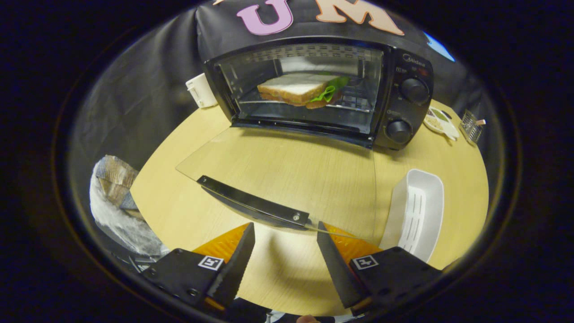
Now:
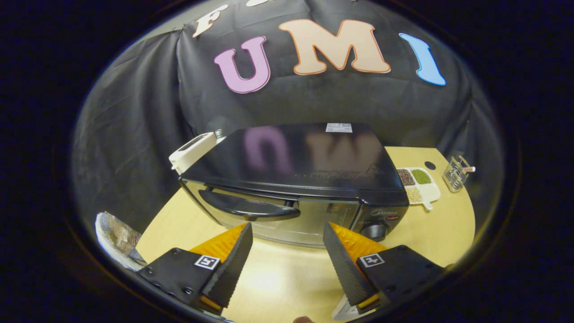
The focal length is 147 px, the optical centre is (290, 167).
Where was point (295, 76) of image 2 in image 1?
[317, 22]
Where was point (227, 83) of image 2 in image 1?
[249, 29]
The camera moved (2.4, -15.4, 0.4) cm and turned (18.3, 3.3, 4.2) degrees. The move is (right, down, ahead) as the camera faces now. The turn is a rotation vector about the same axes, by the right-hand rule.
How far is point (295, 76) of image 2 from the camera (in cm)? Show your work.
In image 1: (317, 22)
Lens distortion: too large to triangulate
Estimated depth ~ 46.3 cm
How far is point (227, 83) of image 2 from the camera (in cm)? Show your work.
In image 1: (249, 29)
Lens distortion: too large to triangulate
Estimated depth ~ 56.0 cm
